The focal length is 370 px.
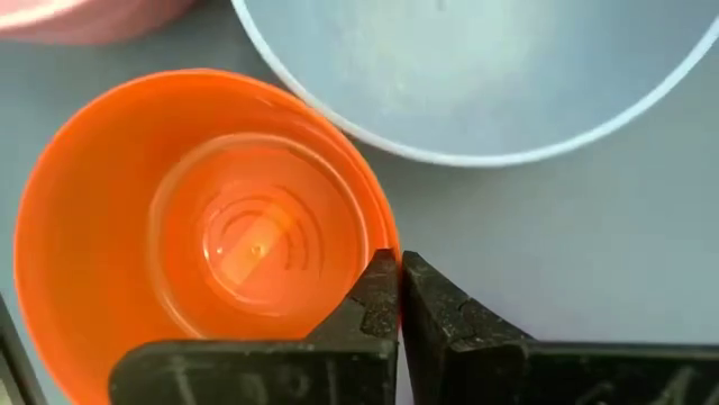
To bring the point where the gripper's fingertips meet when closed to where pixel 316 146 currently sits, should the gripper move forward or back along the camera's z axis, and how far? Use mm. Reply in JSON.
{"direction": "forward", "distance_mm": 24}

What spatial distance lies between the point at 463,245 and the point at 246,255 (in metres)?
0.095

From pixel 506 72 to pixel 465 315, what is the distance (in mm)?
133

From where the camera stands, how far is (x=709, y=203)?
0.157 metres

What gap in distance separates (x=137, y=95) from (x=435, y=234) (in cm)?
12.6

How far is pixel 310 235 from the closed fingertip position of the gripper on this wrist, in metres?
0.047

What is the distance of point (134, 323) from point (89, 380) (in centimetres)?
2.2

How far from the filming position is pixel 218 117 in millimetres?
128

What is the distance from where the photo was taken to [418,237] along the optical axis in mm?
165

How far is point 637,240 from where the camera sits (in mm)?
159

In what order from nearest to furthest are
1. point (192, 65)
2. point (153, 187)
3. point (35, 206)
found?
point (35, 206) → point (153, 187) → point (192, 65)

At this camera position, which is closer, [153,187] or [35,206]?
[35,206]

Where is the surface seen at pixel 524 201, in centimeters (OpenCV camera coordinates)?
(7.4, -0.1, 16.2)

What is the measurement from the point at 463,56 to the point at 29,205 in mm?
172

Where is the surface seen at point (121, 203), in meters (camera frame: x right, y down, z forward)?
(-0.088, 0.000, 0.132)

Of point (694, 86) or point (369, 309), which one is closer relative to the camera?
point (369, 309)

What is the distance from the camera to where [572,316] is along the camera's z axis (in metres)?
0.161

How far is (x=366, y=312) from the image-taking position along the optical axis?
0.067 m

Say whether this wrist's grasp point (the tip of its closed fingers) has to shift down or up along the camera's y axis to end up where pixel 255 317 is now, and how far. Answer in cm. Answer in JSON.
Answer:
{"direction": "down", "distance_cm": 2.8}

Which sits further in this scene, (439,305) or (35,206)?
(35,206)

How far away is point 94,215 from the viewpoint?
127 millimetres

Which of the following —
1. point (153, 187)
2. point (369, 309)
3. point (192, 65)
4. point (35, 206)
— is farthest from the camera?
point (192, 65)

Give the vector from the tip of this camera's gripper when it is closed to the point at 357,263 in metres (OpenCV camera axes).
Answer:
(-0.012, 0.005, 0.031)

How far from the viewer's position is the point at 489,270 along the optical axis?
0.536 ft

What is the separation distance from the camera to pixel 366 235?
13.5 cm

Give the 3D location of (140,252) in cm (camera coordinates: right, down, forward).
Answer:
(-8.5, 1.9, 13.9)

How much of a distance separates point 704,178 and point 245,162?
19.7 cm
